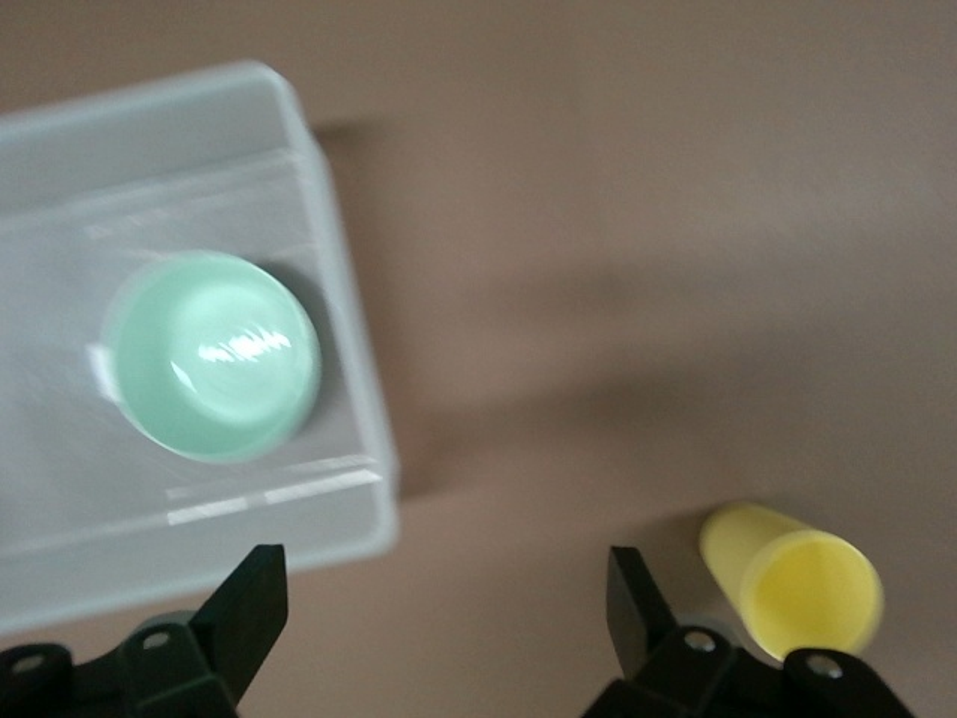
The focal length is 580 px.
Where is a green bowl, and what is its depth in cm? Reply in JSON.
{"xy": [211, 343], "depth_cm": 37.7}
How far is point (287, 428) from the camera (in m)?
0.36
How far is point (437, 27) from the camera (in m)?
0.36
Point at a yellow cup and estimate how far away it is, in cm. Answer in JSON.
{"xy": [802, 590], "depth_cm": 35.7}
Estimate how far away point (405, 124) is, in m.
0.36
